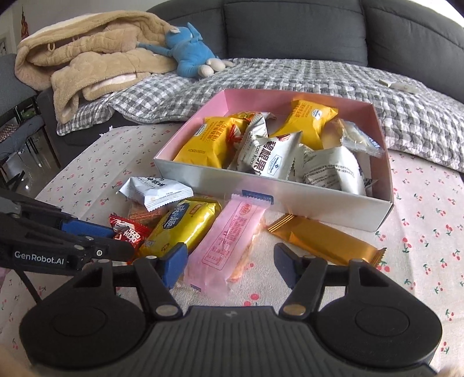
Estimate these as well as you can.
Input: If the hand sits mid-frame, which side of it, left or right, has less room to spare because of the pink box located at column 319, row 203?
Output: Right
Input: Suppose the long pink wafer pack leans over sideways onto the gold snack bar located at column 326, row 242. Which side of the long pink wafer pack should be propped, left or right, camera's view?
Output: Right
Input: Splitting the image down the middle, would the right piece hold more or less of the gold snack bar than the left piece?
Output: More
